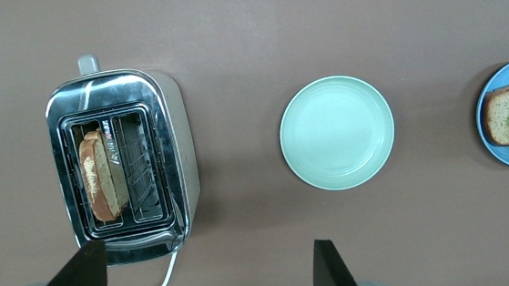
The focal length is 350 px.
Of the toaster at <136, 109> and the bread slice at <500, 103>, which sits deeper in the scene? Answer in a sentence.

Given the toaster at <136, 109> and the bread slice at <500, 103>, the farther one from the lens is the bread slice.

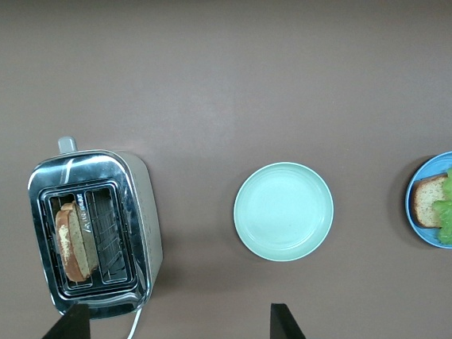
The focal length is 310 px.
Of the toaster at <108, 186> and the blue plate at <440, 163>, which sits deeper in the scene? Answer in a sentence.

Given the toaster at <108, 186> and the blue plate at <440, 163>, the farther one from the lens is the blue plate.

